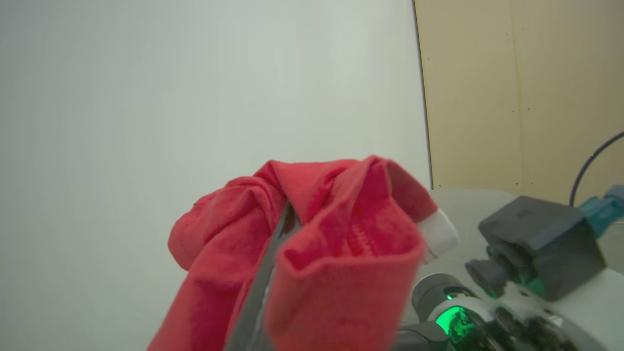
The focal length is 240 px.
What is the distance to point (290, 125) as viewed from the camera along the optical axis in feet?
2.495

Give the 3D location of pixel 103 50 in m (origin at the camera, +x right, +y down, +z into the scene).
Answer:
(-0.395, -0.226, 0.434)

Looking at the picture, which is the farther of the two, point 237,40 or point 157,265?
point 237,40

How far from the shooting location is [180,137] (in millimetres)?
531

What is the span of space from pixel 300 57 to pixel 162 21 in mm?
415

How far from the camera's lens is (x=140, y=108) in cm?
47.6

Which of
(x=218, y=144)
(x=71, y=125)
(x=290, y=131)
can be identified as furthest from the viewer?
(x=290, y=131)

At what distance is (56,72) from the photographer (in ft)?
1.262

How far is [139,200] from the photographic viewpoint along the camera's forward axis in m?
0.468

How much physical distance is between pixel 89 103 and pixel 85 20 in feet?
0.515

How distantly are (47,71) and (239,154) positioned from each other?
0.385m

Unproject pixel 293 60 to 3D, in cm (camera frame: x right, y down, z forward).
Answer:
(-5.6, -35.5, 78.0)

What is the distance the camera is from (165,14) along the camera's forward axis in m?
0.511

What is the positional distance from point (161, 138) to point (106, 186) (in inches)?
5.31

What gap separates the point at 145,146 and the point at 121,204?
121mm

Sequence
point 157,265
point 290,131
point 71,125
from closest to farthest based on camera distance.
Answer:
point 71,125
point 157,265
point 290,131

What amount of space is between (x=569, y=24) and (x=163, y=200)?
4.675 ft

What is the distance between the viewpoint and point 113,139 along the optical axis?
44.2 cm

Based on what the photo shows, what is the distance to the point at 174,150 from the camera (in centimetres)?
51.9

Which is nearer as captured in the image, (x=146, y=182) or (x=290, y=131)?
(x=146, y=182)

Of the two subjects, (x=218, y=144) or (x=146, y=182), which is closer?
(x=146, y=182)

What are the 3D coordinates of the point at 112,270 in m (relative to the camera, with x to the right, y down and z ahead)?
(-0.370, 0.190, 0.430)

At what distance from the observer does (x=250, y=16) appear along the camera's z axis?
2.184 ft
